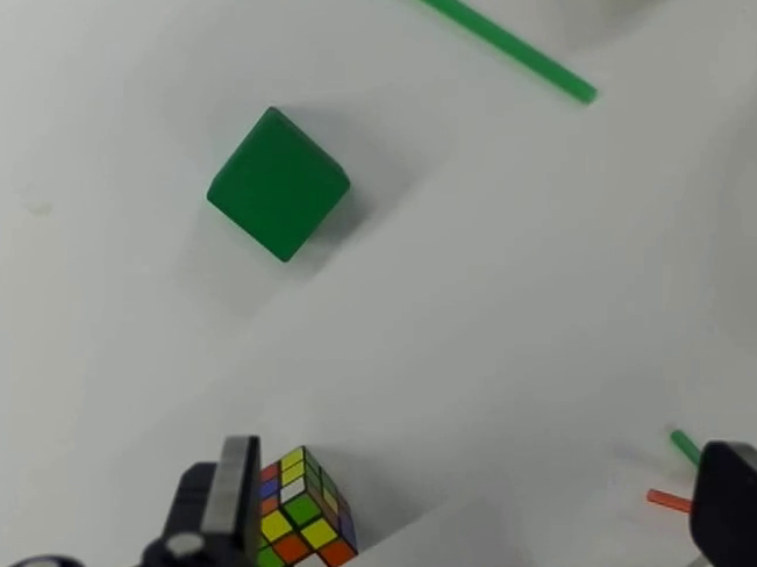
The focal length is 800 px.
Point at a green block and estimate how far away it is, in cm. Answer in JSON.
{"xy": [278, 186], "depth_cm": 36.9}
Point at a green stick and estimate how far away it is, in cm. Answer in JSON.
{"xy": [438, 0], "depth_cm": 38.6}
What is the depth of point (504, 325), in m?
0.454
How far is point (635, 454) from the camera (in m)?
0.490
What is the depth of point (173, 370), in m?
0.455
